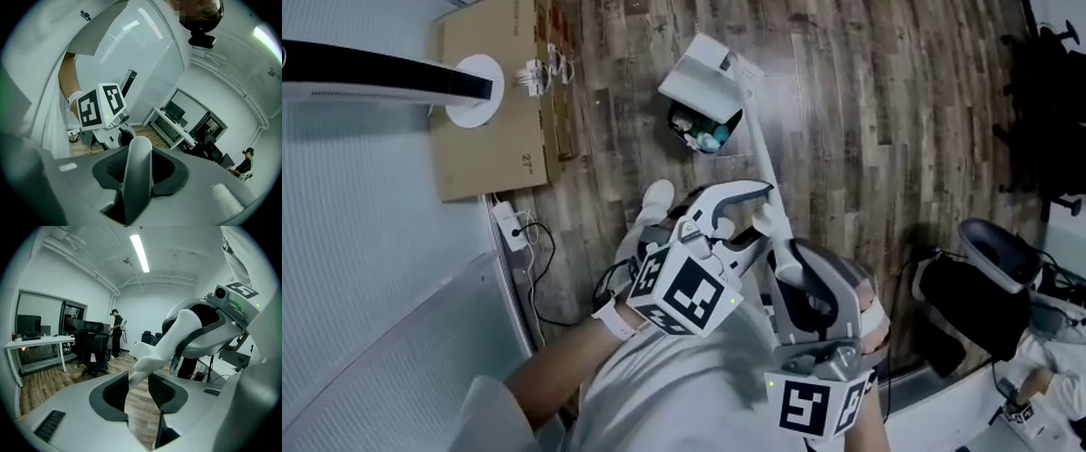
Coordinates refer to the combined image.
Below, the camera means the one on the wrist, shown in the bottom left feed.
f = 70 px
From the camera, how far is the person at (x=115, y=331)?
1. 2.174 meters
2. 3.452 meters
1
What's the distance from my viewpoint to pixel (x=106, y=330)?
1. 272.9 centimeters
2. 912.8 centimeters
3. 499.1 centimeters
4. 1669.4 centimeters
1
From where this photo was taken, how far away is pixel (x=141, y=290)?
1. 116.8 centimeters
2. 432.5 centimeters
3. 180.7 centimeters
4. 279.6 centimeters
4
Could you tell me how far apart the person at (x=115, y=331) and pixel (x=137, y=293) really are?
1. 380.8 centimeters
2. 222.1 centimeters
2
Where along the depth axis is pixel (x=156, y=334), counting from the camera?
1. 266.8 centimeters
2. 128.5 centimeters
1
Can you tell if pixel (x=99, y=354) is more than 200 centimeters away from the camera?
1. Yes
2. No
2
